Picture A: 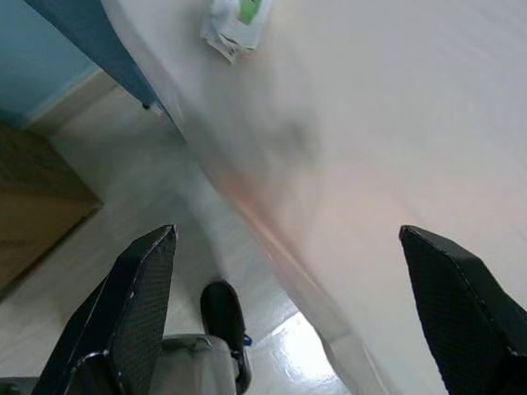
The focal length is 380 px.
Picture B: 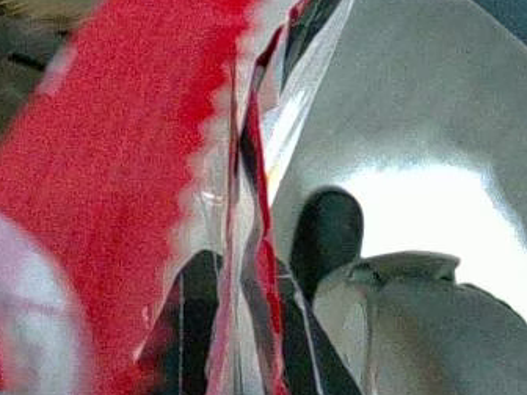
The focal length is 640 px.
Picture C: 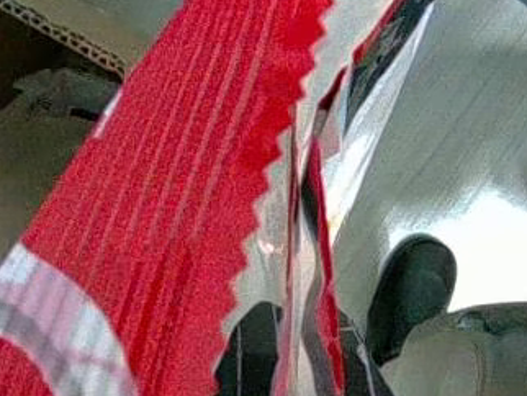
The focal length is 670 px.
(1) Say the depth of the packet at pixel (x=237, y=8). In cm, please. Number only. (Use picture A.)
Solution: 28.5
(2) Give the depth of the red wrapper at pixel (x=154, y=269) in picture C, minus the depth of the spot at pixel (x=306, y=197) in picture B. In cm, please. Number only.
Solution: -56.1
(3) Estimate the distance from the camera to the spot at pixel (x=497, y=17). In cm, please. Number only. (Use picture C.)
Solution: 61.7
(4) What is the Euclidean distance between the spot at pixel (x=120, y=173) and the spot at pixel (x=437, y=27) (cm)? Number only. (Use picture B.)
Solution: 58.4
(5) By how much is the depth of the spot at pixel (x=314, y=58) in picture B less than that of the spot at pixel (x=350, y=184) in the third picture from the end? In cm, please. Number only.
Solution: 12.0
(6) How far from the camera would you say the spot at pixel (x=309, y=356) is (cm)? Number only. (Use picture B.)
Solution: 7.9
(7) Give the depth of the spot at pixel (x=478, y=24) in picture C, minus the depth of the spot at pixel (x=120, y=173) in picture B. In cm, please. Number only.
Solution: 52.9
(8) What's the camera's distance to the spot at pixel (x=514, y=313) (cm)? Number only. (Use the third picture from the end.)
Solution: 7.2
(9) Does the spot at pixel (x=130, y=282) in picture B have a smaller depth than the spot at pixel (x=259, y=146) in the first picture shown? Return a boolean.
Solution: true
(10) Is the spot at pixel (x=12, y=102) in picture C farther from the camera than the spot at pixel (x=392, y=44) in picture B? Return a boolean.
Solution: false
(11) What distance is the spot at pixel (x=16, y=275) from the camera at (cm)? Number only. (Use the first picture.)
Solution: 71.7
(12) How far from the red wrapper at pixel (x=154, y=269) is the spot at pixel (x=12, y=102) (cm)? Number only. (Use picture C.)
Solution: 44.0
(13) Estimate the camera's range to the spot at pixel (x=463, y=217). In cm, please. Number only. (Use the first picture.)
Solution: 24.7
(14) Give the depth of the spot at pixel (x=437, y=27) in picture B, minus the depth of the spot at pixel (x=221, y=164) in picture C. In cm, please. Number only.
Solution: 53.6
